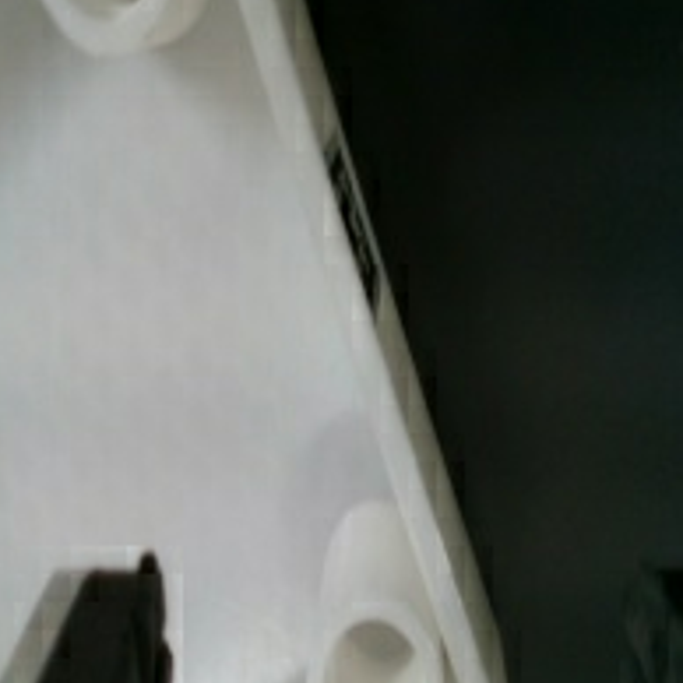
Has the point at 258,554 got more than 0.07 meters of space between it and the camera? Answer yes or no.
Yes
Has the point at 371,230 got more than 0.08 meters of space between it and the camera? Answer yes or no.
Yes
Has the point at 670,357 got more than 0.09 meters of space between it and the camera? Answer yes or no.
Yes
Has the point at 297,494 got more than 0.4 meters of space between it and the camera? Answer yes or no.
No
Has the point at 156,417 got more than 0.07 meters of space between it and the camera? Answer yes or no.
Yes
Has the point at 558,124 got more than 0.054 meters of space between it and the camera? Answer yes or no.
Yes
